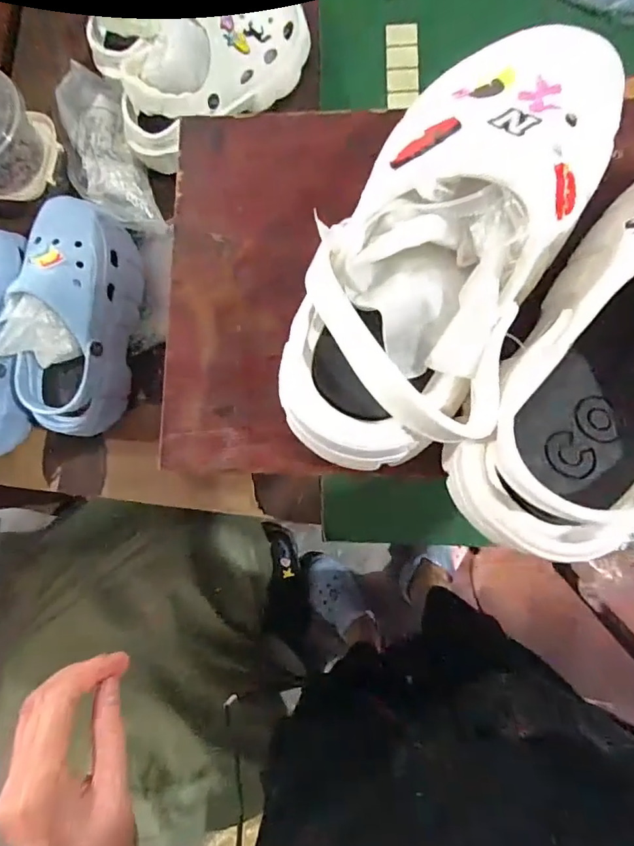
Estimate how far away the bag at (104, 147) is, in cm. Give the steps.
Opposite edges: (74, 61), (137, 234)
Actual size ~ 22.6 cm
Apparent size = sqrt((137 - 74)**2 + (234 - 61)**2) = 184 px
Focal length ~ 520 px
Distance = focal length * actual size / apparent size = 520 * 22.6 / 184 = 63.9 cm
